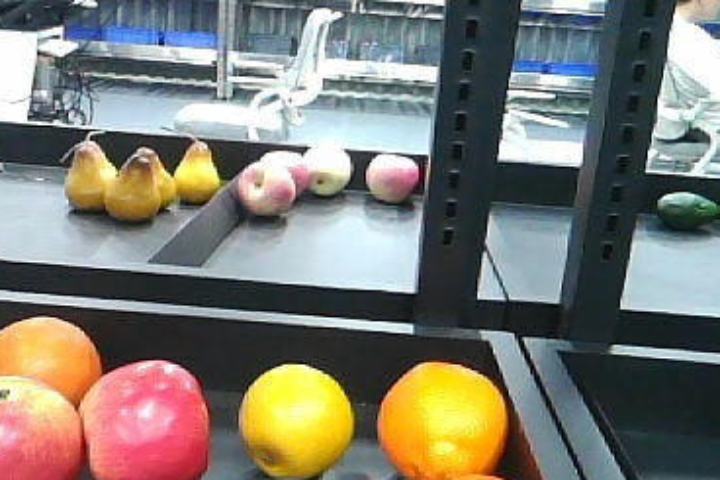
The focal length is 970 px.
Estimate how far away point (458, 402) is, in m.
0.686
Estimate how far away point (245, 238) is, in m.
1.337
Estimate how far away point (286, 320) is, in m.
0.845
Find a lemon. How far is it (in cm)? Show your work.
Pixel: (298, 420)
Opposite edges: (239, 422), (353, 422)
Apparent span = 353 - 239 = 114 px
Real span ≈ 8.2 cm
Depth = focal length * real span / apparent span = 970 * 8.2 / 114 = 69.8 cm
